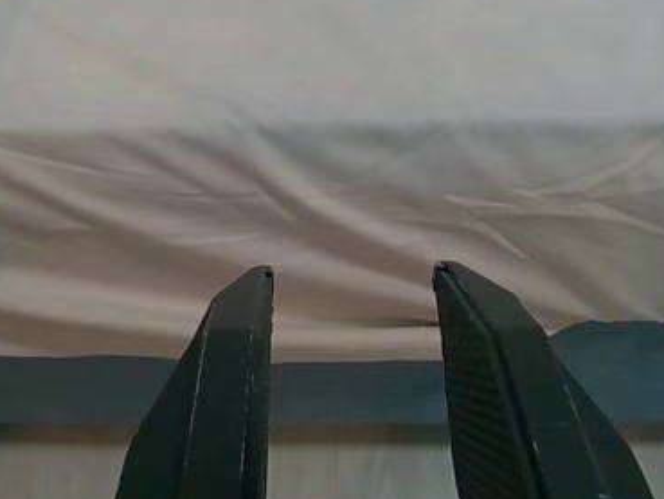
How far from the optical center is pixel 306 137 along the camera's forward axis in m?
0.390

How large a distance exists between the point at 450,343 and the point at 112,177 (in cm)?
32.0

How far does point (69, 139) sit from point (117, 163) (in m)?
0.028

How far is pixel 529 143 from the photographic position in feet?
1.307

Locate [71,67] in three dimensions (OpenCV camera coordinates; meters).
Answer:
(-0.149, -0.103, 0.404)

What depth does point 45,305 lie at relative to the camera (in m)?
0.443

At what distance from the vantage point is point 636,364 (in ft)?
1.891

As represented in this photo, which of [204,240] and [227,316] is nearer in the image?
[227,316]

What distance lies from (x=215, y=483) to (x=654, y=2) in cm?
47.2

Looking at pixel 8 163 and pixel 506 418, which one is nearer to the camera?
pixel 506 418

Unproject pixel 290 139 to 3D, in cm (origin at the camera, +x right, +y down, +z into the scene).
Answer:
(-2.3, -5.9, 38.9)

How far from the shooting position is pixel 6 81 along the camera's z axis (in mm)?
394

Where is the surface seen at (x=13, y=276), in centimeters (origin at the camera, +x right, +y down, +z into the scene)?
(-19.2, 1.6, 43.2)

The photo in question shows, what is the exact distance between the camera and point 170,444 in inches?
2.96

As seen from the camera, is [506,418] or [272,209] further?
[272,209]

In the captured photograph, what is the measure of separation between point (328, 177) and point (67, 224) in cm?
15.0

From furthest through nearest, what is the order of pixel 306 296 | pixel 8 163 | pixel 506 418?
pixel 306 296, pixel 8 163, pixel 506 418

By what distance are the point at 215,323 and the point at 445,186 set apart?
32.8 centimetres

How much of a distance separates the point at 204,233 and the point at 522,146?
0.596ft

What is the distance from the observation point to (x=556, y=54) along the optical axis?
42.4cm

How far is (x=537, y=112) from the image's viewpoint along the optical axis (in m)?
0.396

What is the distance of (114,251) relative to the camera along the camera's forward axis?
42.2cm

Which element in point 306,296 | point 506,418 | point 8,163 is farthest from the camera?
point 306,296
